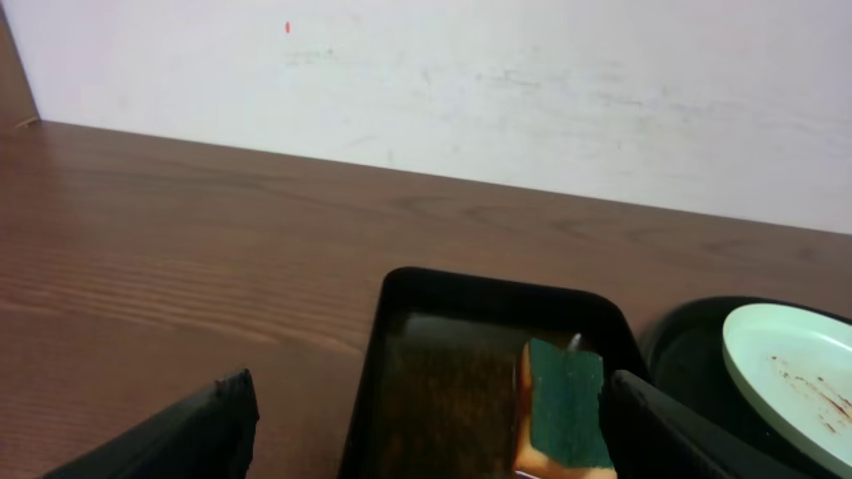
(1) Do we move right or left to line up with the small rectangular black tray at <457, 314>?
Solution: Right.
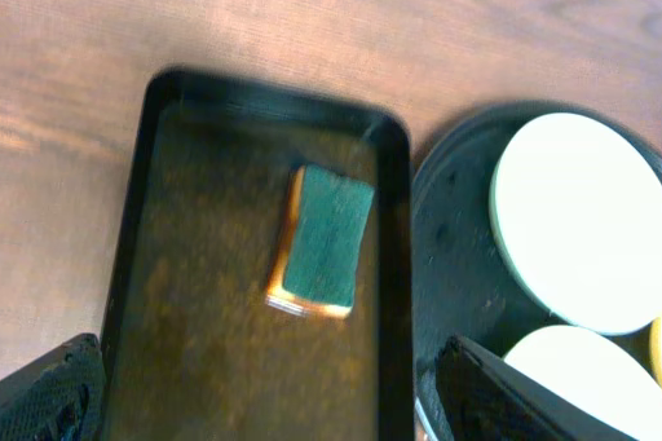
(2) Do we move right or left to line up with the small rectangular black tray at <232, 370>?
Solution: Left.
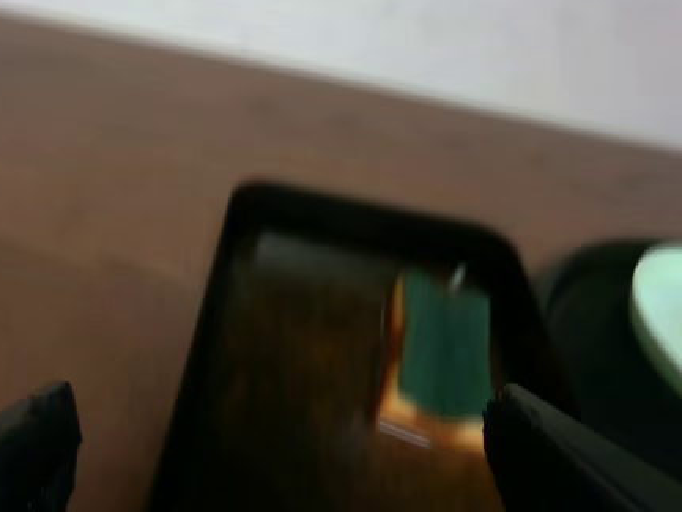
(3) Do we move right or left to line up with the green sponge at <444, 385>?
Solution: Right.
